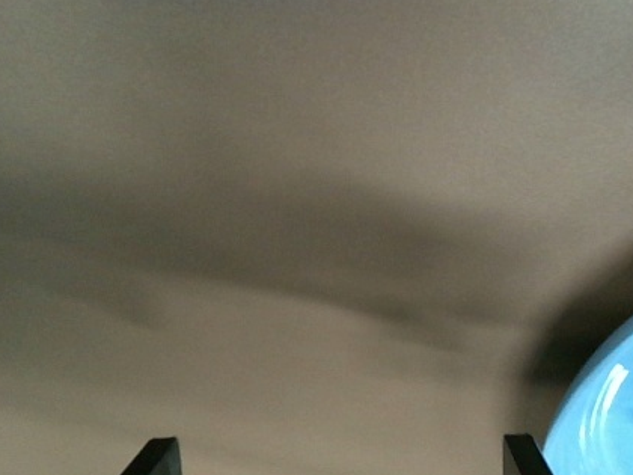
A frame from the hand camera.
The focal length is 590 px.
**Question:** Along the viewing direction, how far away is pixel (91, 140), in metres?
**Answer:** 0.183m.

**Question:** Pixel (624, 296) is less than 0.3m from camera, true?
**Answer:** yes

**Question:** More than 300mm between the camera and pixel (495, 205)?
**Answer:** no

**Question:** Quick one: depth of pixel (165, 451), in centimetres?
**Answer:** Roughly 14.5cm.

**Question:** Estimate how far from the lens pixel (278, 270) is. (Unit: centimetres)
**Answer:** I'd estimate 19.6cm.

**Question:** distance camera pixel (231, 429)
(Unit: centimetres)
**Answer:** 24.4cm.

